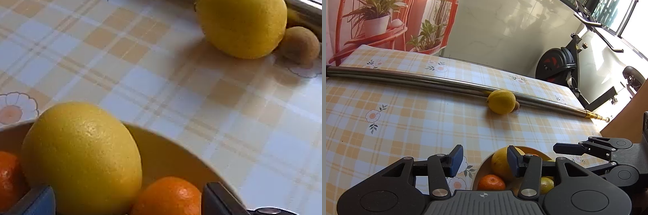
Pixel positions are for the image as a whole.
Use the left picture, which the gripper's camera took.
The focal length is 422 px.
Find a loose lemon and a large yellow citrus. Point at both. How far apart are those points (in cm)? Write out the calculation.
Loose lemon: at (241, 17), depth ≈ 25.7 cm
Large yellow citrus: at (81, 158), depth ≈ 18.6 cm
Gap across the image ≈ 12.0 cm
Depth gap = 25.7 - 18.6 = 7.1 cm
Straight-line distance = sqrt(gap across the image^2 + depth gap^2) = sqrt(12.0^2 + 7.1^2) = 13.9 cm
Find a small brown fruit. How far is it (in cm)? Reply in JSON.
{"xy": [299, 44], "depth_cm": 27.0}
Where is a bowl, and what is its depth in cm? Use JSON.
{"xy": [175, 149], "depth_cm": 21.2}
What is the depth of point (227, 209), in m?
0.105
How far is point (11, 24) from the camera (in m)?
0.335
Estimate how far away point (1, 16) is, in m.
0.344
